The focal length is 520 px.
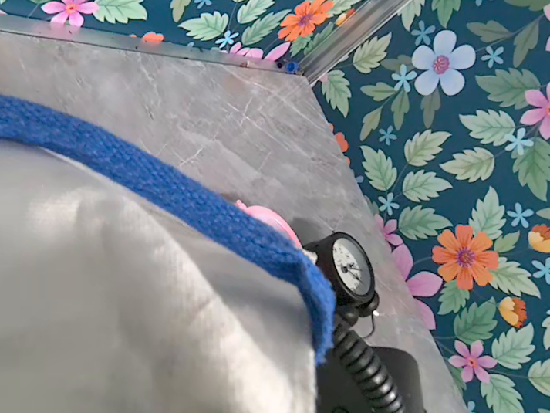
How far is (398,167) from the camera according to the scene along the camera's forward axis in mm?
883

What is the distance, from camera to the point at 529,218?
781 mm

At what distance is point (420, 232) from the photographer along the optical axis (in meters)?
0.88

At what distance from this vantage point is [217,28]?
0.71 meters

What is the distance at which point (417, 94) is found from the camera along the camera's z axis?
850 mm

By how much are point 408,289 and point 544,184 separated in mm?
225

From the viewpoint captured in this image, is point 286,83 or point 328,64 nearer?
point 286,83

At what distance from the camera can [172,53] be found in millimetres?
672

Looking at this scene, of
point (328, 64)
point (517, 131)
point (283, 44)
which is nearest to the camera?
point (517, 131)

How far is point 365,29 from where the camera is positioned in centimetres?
86.6

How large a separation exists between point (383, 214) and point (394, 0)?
0.32 metres

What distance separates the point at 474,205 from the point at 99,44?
579mm

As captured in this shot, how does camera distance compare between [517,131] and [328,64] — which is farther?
[328,64]

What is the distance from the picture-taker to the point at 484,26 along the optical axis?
78.4 cm

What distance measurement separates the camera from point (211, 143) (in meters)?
0.63

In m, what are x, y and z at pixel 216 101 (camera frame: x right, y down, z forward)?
(-0.083, -0.128, 0.668)

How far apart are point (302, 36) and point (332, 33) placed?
0.180ft

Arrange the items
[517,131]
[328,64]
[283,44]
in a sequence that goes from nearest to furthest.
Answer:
1. [517,131]
2. [283,44]
3. [328,64]

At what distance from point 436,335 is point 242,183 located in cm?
43.8

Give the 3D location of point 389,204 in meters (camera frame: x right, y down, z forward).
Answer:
(0.178, -0.004, 0.899)

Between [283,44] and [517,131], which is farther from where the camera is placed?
[283,44]

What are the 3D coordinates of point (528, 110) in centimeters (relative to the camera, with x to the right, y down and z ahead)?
(33.4, -12.3, 76.4)

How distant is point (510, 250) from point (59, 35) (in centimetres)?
66.7
